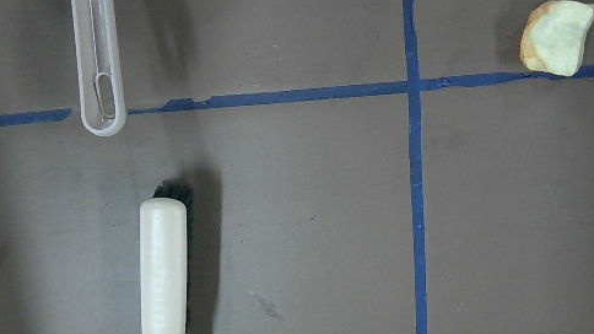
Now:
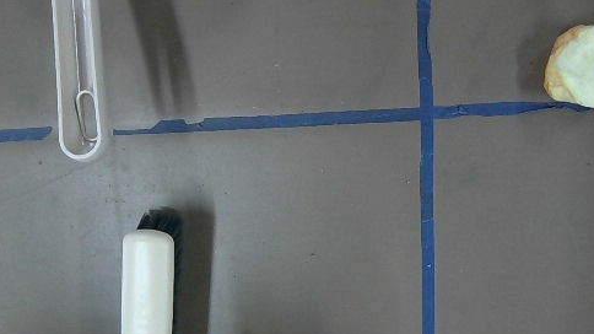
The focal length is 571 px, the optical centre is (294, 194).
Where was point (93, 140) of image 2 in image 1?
[112, 117]
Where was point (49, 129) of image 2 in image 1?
[69, 111]
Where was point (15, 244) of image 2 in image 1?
[41, 217]
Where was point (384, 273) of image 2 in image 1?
[378, 234]
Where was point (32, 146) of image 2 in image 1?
[54, 127]
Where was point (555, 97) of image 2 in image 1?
[530, 67]
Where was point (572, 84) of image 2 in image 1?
[544, 54]
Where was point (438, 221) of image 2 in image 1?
[427, 185]
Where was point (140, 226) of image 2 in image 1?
[155, 195]
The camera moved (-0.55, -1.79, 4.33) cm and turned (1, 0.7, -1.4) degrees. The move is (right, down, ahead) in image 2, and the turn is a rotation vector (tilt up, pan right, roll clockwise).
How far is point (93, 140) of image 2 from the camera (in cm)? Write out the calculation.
In image 1: (112, 117)
Lens distortion: small
Without the rotation = (112, 117) rotated by (-1, -0.7, 1.4) degrees = (107, 122)
Parallax in y = 122 - 140 = -18 px
Pixels from centre = 122 - 194 = -72 px
Depth = (focal length · move down - pixels from centre · move ahead) / parallax = (571 · (-1.79) - (-72) · 4.33) / (-18) = (-1022.09 - (-311.76)) / (-18) = -710.33 / (-18) = 39.5 cm
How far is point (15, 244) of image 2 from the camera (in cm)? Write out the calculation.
In image 1: (41, 217)
Lens distortion: small
Without the rotation = (41, 217) rotated by (-1, -0.7, 1.4) degrees = (32, 221)
Parallax in y = 221 - 244 = -23 px
Pixels from centre = 221 - 194 = 27 px
Depth = (focal length · move down - pixels from centre · move ahead) / parallax = (571 · (-1.79) - 27 · 4.33) / (-23) = (-1022.09 - 116.91) / (-23) = -1139 / (-23) = 49.5 cm
